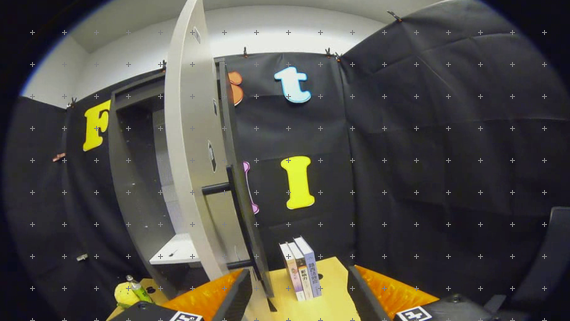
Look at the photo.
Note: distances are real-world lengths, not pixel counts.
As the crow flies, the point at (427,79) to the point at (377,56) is 36.7 centimeters.
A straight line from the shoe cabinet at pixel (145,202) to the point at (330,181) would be 89.0 centimeters long.
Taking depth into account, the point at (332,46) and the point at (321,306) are 168.0 centimeters apart.
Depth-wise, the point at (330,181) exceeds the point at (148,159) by 40.8 centimeters.
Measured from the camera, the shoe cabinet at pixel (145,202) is 57.4 centimeters away.
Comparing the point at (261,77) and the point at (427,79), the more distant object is the point at (261,77).
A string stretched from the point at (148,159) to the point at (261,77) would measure 76.1 centimeters.
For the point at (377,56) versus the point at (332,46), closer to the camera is the point at (377,56).
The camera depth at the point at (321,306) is 50.4 centimeters.
